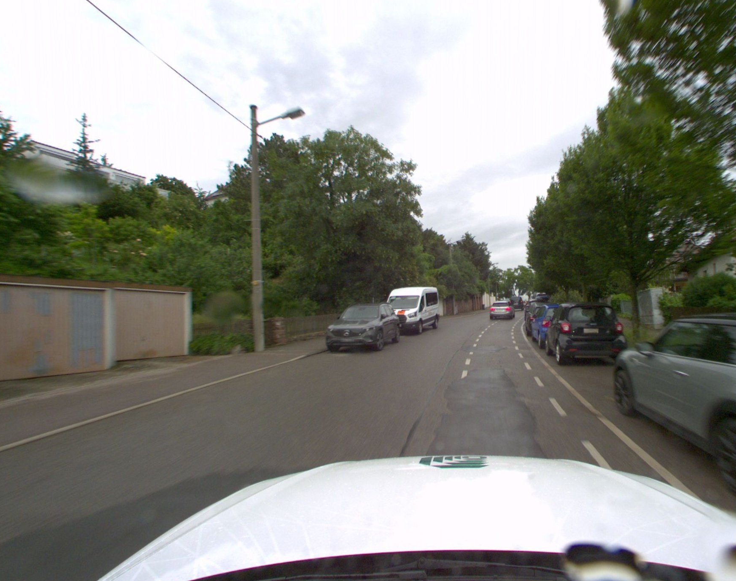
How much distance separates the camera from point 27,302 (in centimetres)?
1135

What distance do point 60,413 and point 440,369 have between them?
6.73 meters

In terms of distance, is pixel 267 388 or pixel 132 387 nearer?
pixel 267 388

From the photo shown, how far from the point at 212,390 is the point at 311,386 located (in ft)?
6.62

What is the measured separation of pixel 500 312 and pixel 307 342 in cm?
1747

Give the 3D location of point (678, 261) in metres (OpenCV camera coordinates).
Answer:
(10.02, -0.95, 11.65)

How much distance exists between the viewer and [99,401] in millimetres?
8077

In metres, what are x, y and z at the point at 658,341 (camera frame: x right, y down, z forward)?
(3.47, 0.60, 4.35)

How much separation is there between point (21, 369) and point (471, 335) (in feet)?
49.0

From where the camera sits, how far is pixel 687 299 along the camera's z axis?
14.2m

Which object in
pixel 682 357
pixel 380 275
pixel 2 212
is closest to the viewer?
pixel 682 357

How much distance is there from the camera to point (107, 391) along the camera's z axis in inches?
355

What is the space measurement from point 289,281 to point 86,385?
23.7 m

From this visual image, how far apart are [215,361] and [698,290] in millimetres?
17114

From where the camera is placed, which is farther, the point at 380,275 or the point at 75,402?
the point at 380,275

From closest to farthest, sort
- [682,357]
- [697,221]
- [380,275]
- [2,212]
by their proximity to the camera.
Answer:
[682,357], [697,221], [2,212], [380,275]

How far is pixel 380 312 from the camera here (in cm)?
1538

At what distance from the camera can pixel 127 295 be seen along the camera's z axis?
1436 cm

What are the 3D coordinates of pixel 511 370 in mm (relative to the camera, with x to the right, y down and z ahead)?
(3298, 1807, 8912)

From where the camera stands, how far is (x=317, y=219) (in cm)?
3076

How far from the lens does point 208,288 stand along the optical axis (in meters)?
23.2

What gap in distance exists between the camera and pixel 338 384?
8.49 m

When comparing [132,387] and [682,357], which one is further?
[132,387]
